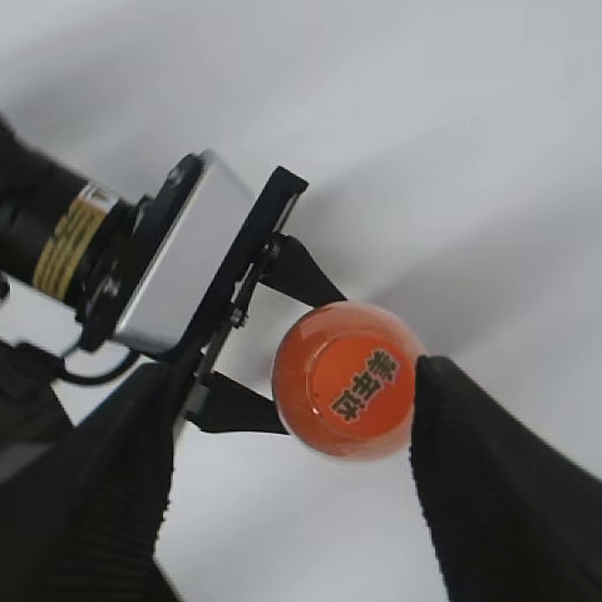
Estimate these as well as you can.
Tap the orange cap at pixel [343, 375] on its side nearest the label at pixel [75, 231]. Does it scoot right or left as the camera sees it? right
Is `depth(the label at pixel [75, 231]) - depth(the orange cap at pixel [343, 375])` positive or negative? positive
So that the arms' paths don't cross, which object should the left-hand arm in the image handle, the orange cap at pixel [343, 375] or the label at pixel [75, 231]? the label
